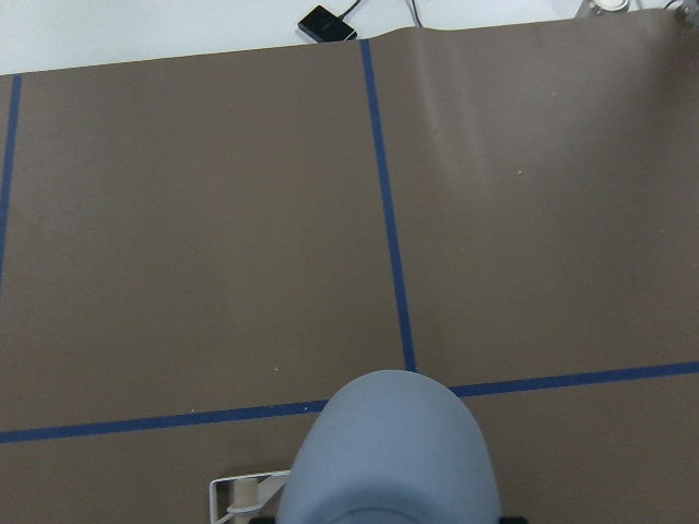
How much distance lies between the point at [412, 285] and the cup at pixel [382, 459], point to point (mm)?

Around 360 mm.

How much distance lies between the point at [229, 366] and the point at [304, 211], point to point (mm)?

Around 170 mm.

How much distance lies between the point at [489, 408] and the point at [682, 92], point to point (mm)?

Around 403 mm.

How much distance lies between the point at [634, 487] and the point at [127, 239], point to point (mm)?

Around 529 mm.

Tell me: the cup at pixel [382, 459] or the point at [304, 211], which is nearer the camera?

The cup at pixel [382, 459], I think.

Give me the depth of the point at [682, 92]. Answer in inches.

21.5 in, roughly.

